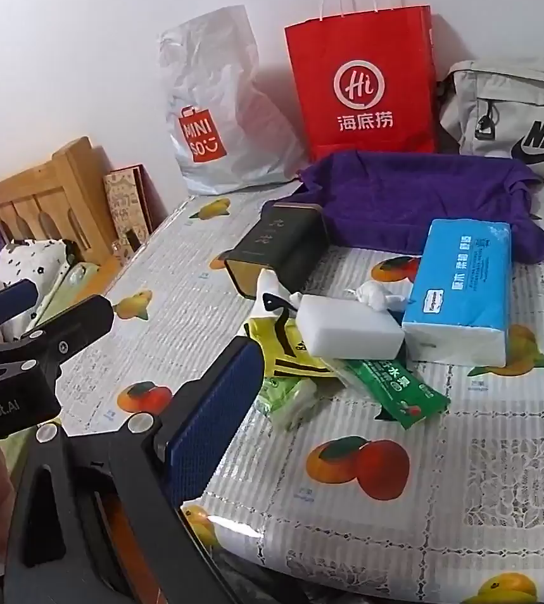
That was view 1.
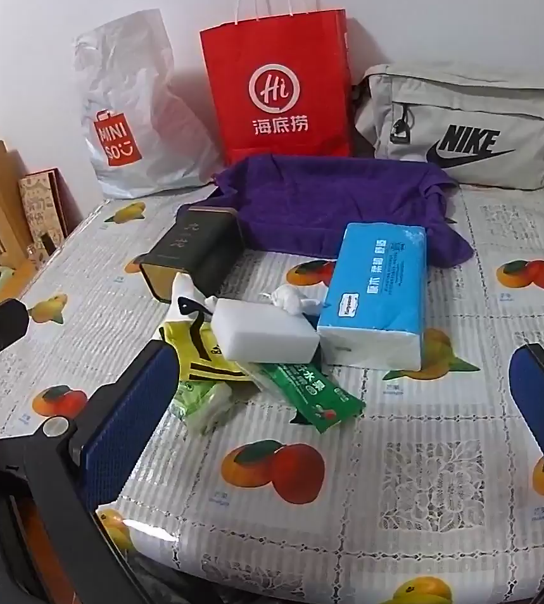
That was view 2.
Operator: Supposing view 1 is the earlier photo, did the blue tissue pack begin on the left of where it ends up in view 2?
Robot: no
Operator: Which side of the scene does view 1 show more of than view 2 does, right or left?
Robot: left
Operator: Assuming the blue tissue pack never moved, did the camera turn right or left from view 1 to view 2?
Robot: right
